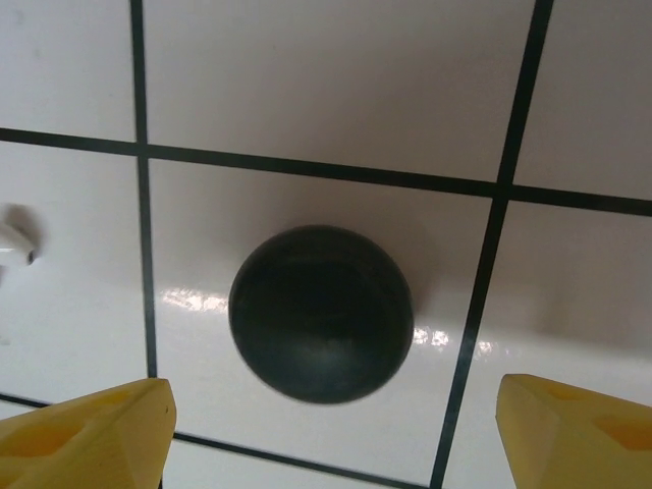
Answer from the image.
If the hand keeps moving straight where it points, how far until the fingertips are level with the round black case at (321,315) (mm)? Close to 16 millimeters.
